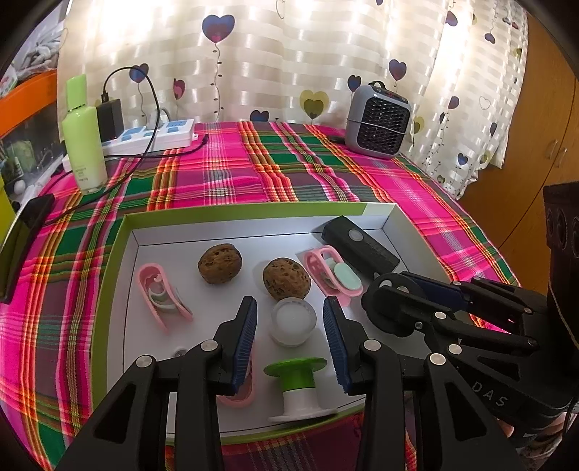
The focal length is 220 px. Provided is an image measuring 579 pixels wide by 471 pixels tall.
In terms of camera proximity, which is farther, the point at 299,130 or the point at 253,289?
the point at 299,130

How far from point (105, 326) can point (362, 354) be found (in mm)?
132

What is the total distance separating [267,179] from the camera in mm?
247

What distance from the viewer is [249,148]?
0.311m

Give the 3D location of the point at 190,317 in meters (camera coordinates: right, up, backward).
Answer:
(-0.061, -0.044, -0.123)

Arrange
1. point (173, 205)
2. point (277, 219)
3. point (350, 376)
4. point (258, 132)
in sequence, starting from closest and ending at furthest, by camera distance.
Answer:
point (350, 376), point (277, 219), point (173, 205), point (258, 132)

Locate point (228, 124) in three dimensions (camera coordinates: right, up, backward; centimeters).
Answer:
(-11.8, 23.7, -37.8)

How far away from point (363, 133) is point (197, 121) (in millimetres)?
335

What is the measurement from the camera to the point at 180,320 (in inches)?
4.96

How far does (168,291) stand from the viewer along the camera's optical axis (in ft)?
0.393

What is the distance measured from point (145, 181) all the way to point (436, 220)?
38.9 centimetres

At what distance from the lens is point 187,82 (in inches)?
12.67

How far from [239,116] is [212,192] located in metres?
0.290

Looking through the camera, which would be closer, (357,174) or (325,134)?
(357,174)

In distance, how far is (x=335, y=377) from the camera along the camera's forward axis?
11.9cm

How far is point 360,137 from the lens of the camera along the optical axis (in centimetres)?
33.9

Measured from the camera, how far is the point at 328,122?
1.569 feet

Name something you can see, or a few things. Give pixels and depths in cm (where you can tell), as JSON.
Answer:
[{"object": "green-and-white spool", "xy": [299, 380], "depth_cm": 9.3}, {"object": "grey heater", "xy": [378, 121], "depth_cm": 31.8}, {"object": "dark phone", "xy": [22, 239]}, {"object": "small white jar", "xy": [292, 321], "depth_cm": 12.3}, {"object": "green bottle", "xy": [85, 145]}]
